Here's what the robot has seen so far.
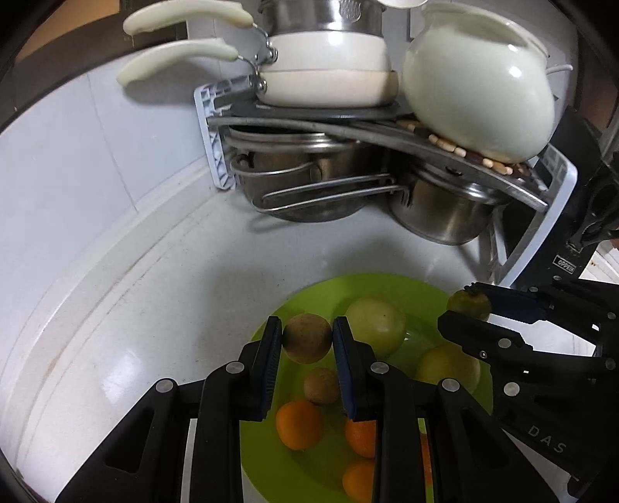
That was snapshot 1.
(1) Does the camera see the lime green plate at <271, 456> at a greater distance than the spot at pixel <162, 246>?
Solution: No.
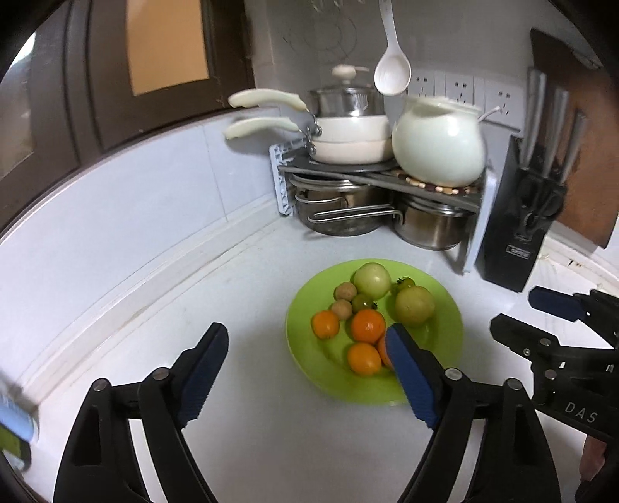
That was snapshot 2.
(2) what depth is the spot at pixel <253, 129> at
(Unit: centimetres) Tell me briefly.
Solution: I'd estimate 35.7 centimetres.
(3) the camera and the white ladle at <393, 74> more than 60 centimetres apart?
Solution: No.
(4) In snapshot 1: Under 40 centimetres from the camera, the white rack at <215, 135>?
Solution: Yes.
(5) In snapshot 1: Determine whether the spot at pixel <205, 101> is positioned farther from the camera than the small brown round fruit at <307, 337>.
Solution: Yes.
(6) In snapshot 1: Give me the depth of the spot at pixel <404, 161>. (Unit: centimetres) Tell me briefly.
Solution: It's 23.4 centimetres away.
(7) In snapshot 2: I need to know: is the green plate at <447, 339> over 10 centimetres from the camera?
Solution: Yes.
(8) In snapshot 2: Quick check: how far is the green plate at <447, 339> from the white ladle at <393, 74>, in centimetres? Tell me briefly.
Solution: roughly 42.1 centimetres
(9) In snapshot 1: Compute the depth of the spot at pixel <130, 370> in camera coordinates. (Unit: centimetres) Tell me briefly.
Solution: 16.5 centimetres, roughly.
